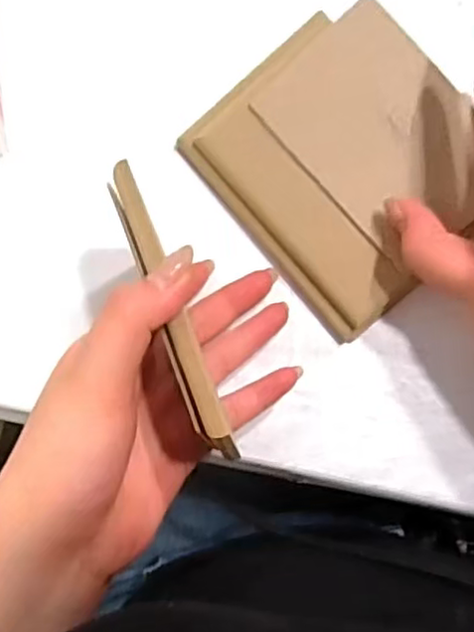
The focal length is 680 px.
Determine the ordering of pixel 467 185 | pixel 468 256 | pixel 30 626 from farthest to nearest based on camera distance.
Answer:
1. pixel 467 185
2. pixel 468 256
3. pixel 30 626

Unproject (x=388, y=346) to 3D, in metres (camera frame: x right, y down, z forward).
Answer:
(0.078, 0.018, 0.367)

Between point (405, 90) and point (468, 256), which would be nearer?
point (468, 256)

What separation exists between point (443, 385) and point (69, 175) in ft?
0.736

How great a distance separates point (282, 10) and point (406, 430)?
222 mm

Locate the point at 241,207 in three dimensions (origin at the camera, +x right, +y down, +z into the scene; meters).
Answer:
(0.001, -0.053, 0.361)

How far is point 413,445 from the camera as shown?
358 mm

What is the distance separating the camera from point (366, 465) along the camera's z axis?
360mm

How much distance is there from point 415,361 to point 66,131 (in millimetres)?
219

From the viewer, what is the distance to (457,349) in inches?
14.16

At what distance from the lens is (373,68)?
354 mm

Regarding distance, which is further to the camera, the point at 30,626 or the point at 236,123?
the point at 236,123

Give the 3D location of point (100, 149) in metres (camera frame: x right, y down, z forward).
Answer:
(-0.073, -0.086, 0.374)

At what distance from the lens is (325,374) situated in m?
0.362

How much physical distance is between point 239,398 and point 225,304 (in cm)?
5.0

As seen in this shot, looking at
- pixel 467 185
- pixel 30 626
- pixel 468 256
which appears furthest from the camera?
pixel 467 185

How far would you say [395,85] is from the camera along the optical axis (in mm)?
354

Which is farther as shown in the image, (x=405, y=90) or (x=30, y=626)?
(x=405, y=90)

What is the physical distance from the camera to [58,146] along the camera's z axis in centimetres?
37.2

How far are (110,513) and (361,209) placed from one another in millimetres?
190

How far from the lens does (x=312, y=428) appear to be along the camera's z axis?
0.361 metres

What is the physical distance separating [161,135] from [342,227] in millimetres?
107

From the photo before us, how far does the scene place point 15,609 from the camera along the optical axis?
0.249m
